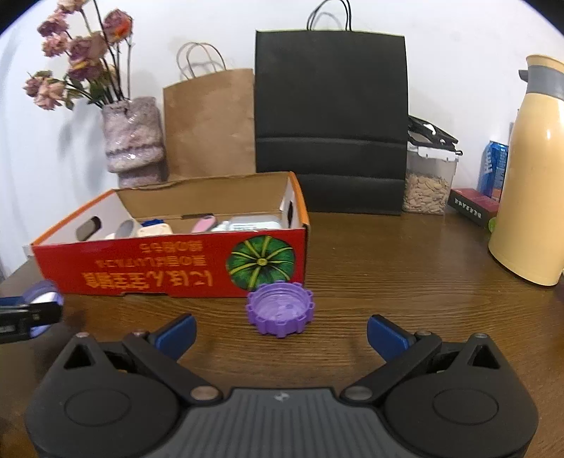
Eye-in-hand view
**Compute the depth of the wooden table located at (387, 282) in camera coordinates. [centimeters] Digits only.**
26.5

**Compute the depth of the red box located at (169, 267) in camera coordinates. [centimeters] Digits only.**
22.6

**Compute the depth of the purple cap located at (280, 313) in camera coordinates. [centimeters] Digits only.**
19.9

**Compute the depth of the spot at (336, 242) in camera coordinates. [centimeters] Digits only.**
34.9

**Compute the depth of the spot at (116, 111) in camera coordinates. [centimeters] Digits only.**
37.8

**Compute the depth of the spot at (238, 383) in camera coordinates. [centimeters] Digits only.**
16.4

